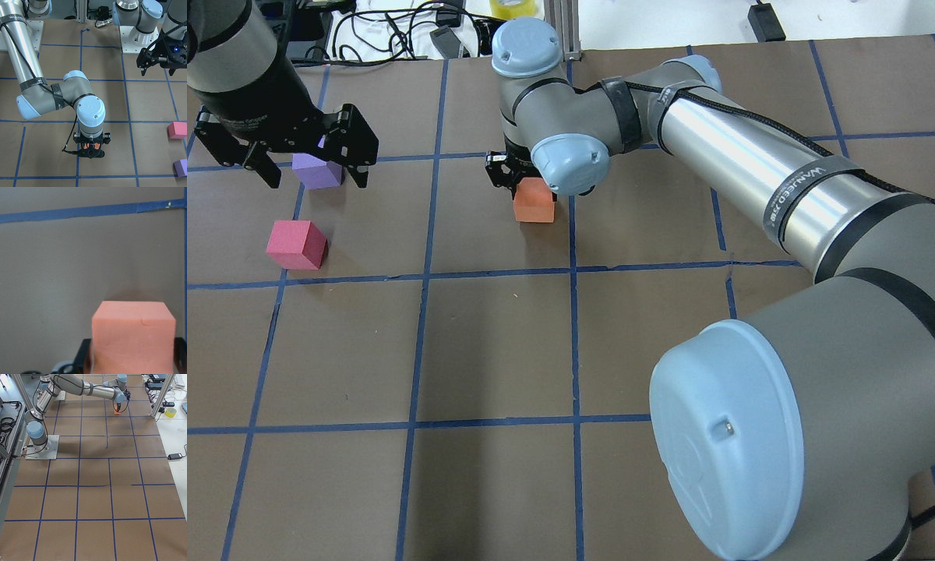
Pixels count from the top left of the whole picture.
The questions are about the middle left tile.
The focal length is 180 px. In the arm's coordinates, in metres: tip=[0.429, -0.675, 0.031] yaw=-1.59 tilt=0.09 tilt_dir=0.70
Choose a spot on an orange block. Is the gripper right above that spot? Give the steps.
Orange block: at (133, 339)
Spot straight below the gripper: (132, 346)
Error right in the picture ≈ 0.001 m
Error up in the picture ≈ 0.017 m
Picture right, in the arm's axes = (cos(yaw), sin(yaw)) = (cos(-1.59), sin(-1.59)) = (-0.019, -1.000)
Picture up, in the arm's axes = (-sin(yaw), cos(yaw)) = (1.000, -0.019)
Move = error right · picture right + error up · picture up = 0.001 · (-0.019, -1.000) + 0.017 · (1.000, -0.019) = (0.017, -0.001) m
New position = tip + move = (0.429, -0.675) + (0.017, -0.001) = (0.446, -0.676) m
Distance to move = √(0.017² + (-0.001)²) = 0.017 m
Lined up (within 0.02 m)? 0.017 < 0.02, so yes
